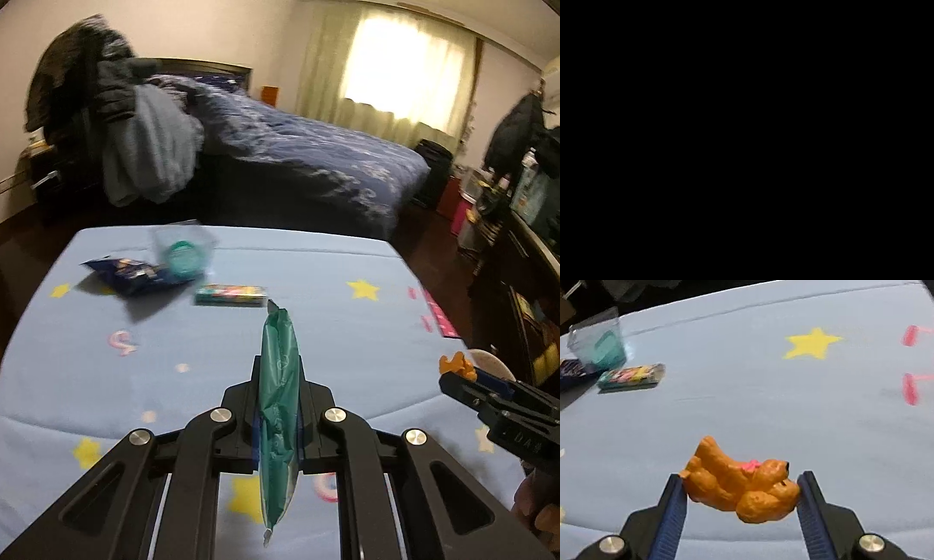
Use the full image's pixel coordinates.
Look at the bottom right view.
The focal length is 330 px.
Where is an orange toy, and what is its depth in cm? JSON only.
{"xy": [742, 484], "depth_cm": 11.0}
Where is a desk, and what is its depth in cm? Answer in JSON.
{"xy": [849, 418], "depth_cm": 21.0}
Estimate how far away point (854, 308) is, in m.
0.301
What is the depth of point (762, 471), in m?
0.111
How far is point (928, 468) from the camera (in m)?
0.164
